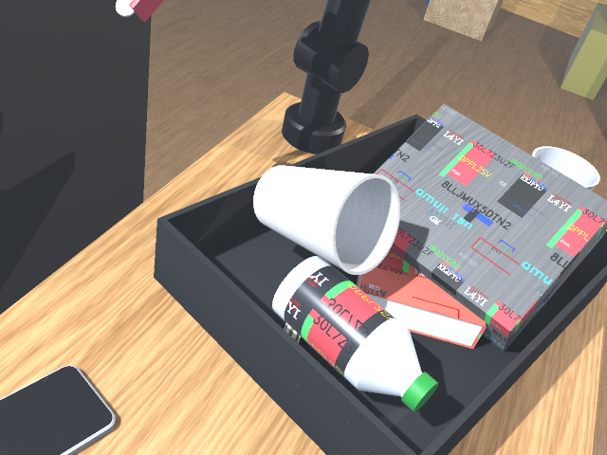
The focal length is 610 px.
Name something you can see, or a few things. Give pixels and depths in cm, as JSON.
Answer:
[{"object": "cup", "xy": [319, 207], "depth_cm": 50.2}, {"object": "box", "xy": [489, 221], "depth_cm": 60.5}, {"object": "bottle", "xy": [352, 332], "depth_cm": 48.8}]

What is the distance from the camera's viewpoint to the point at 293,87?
2491 millimetres

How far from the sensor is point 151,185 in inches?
72.30

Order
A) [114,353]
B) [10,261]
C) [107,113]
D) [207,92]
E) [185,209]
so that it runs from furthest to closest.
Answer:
[207,92] → [107,113] → [10,261] → [185,209] → [114,353]

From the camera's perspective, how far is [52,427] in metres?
0.449

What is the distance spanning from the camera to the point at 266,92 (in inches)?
95.06

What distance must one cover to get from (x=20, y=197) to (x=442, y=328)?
62.5cm

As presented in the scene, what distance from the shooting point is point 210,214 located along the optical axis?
0.588 m

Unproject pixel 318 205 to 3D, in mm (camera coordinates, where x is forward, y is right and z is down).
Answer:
(504, 12, -18)

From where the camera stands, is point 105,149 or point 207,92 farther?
point 207,92

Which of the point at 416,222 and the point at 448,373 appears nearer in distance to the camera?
the point at 448,373

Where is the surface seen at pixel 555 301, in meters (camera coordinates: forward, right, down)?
(0.679, 0.279, 0.083)

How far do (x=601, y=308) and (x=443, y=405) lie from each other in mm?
268

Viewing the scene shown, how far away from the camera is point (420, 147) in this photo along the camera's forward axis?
25.99 inches

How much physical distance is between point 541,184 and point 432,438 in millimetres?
274

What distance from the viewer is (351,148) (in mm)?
712

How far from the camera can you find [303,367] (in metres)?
0.465

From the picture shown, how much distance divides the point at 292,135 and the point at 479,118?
199.3 centimetres
